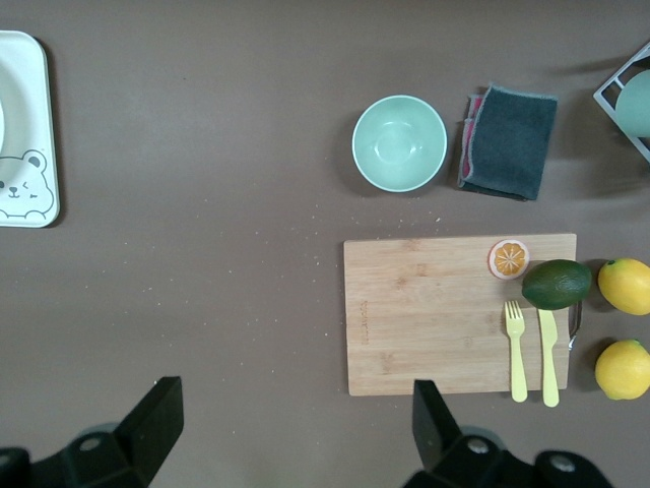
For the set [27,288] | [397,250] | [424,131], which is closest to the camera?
[424,131]

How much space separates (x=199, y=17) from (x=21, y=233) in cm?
41.1

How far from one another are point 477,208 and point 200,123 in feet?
1.350

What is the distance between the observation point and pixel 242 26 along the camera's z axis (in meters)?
0.530

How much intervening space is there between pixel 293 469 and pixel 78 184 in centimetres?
55.3

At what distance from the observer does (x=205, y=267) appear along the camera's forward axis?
0.586m

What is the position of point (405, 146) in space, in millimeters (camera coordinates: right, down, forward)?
(106, -134, 533)

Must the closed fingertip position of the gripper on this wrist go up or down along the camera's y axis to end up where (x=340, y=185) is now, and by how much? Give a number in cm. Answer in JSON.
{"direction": "up", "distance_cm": 14.5}

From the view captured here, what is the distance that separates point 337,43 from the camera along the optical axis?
0.530 meters

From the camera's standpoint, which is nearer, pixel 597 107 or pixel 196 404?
pixel 597 107

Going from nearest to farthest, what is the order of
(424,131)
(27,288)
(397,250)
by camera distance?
1. (424,131)
2. (397,250)
3. (27,288)

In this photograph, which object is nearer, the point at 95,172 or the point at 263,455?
the point at 95,172

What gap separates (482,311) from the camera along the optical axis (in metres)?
0.569

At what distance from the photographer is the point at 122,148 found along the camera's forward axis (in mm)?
560

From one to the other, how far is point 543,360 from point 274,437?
0.431m

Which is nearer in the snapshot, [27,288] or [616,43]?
[616,43]

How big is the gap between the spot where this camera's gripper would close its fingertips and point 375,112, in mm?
415

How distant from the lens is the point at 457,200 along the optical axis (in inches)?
22.00

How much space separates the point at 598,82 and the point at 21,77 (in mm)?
794

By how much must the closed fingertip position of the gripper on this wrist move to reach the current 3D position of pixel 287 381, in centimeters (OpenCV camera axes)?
(-5.1, 15.2, 44.8)

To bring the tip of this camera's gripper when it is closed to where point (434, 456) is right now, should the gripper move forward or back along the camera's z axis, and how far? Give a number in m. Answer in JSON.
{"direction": "back", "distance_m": 0.047}

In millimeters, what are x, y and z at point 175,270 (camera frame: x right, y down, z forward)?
(-228, 38, 588)

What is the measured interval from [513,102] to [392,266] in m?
0.275

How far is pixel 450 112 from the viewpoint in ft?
1.771

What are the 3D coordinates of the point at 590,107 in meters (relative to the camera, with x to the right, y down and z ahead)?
(0.361, -0.190, 0.534)

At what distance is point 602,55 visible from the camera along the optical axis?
1.716 ft

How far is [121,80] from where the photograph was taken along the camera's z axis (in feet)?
1.789
